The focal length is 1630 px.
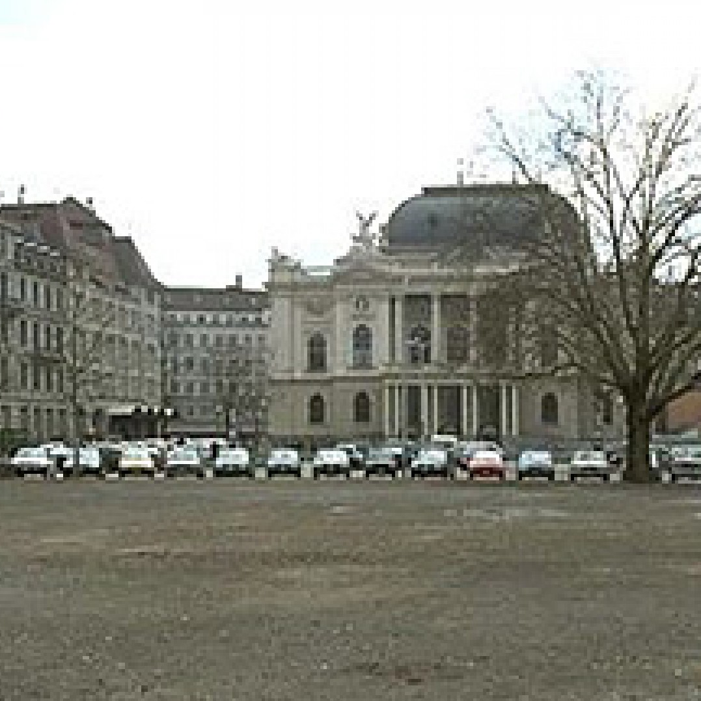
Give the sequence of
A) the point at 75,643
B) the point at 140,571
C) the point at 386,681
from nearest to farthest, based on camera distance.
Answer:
the point at 386,681 → the point at 75,643 → the point at 140,571

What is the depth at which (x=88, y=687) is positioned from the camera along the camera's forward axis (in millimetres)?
11858

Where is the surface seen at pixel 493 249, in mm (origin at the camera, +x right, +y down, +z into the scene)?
(5383, -3799, 61621)

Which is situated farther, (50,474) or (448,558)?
(50,474)

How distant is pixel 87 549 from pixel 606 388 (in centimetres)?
4021

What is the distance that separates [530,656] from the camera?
1316 cm

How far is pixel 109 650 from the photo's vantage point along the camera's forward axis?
1380 cm

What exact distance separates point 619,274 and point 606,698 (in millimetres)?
48054

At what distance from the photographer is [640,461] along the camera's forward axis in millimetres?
63214

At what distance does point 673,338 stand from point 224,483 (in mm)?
18336

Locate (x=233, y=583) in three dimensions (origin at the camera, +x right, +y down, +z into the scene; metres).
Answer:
(-1.42, 2.82, 19.71)

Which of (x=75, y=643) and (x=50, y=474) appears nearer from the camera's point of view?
(x=75, y=643)

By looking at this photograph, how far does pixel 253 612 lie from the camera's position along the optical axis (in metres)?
16.5

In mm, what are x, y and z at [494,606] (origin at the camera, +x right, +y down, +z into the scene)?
(1506, 2681, 16914)

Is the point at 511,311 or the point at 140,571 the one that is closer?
the point at 140,571

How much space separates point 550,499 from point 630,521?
475 inches

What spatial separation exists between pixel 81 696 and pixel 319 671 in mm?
1907

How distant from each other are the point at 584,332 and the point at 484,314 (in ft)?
12.3

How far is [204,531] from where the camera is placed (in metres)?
30.3

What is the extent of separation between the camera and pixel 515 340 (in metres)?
58.9

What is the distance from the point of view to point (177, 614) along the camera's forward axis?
16352 mm

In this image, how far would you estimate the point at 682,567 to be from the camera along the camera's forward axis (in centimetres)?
2175

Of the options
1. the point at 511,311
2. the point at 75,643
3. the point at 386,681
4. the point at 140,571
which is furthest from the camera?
the point at 511,311
